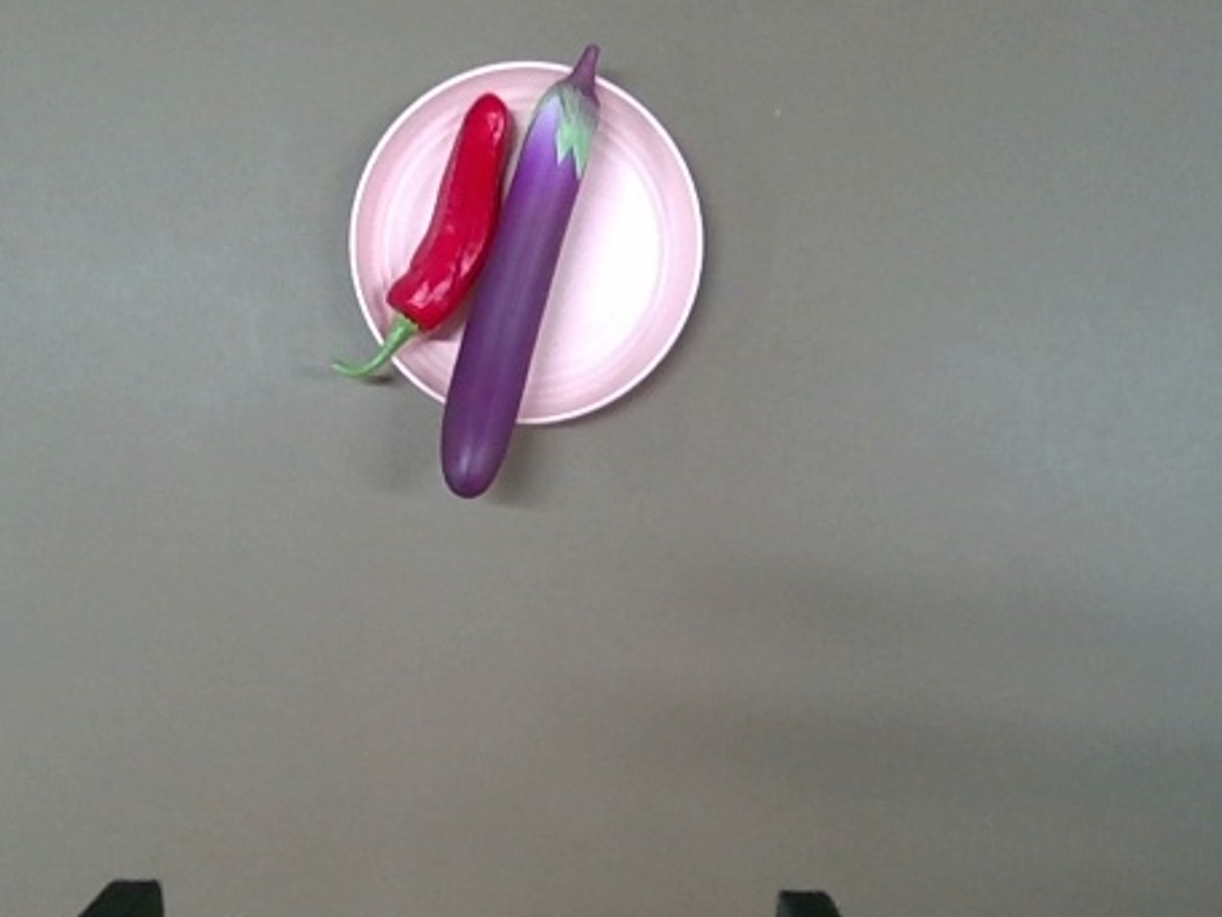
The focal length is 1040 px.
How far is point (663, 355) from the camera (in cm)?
58.8
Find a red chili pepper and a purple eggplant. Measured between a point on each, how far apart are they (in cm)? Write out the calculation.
Red chili pepper: at (448, 264), depth: about 56.4 cm
Purple eggplant: at (513, 290), depth: about 55.2 cm
Gap in the image plane: about 3.9 cm
Depth gap = 56.4 - 55.2 = 1.2 cm
Total distance = sqrt(gap in the image plane^2 + depth gap^2) = sqrt(3.9^2 + 1.2^2) = 4.1 cm
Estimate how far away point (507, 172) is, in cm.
58.4
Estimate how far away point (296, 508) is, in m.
0.625
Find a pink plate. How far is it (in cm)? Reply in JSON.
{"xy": [625, 285], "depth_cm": 59.8}
